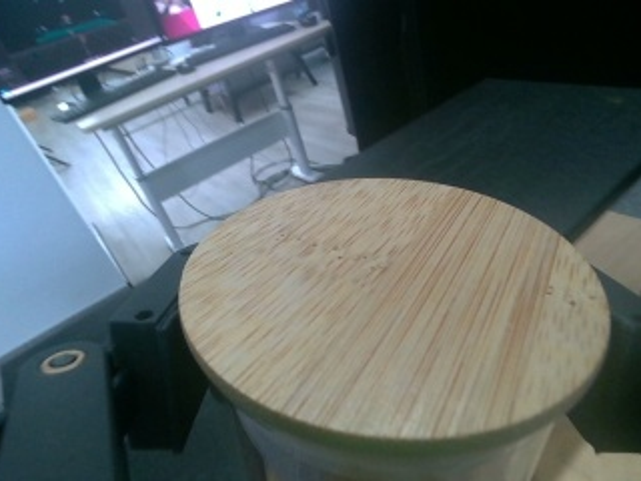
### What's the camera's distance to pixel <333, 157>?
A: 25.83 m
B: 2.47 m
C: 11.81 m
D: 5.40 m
B: 2.47 m

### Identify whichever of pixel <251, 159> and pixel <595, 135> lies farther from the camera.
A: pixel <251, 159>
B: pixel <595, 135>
A: pixel <251, 159>

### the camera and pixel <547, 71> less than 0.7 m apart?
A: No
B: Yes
A: No

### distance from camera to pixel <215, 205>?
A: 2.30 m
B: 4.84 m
A: 2.30 m

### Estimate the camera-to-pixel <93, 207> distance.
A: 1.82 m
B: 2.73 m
B: 2.73 m

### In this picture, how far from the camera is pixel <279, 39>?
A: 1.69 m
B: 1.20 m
A: 1.69 m

